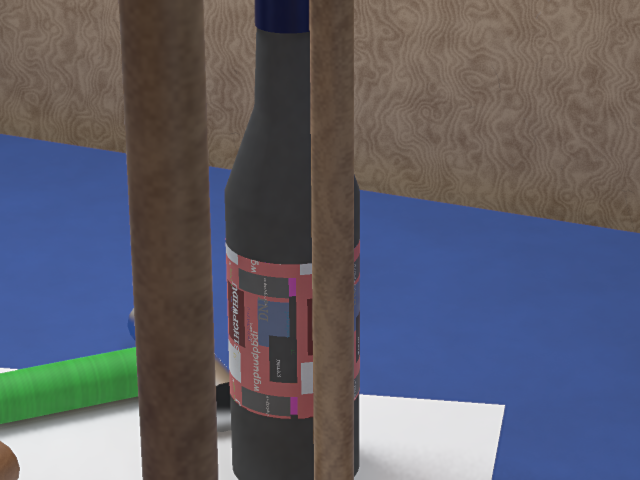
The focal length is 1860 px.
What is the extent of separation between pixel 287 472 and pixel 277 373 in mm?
50

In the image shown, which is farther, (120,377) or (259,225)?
(120,377)

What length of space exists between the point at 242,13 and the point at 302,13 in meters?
0.466

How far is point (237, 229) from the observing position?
31.88 inches

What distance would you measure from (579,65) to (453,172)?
0.116m

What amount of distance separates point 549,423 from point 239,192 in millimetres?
214

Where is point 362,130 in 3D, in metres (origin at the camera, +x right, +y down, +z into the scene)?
(0.028, -0.073, 1.231)

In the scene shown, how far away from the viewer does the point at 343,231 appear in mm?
747

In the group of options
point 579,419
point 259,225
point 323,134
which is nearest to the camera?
point 323,134

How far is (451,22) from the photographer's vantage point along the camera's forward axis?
3.858 feet

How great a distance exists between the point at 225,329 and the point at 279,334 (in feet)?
0.665

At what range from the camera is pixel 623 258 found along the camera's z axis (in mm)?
1104

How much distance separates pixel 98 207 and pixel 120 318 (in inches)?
6.82

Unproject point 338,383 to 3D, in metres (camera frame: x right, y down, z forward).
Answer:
(0.008, 0.060, 0.772)

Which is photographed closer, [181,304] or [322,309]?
[181,304]

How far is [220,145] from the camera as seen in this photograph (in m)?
1.282

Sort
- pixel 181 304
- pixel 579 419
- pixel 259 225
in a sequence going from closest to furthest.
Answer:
pixel 181 304 → pixel 259 225 → pixel 579 419

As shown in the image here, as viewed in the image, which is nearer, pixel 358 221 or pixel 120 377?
pixel 358 221

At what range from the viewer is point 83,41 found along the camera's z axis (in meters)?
1.300

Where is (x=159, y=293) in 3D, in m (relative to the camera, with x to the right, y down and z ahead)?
(-0.034, 0.011, 0.395)

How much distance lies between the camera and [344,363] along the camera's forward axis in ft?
2.524

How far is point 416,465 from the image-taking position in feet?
2.864

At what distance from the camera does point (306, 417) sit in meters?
0.832
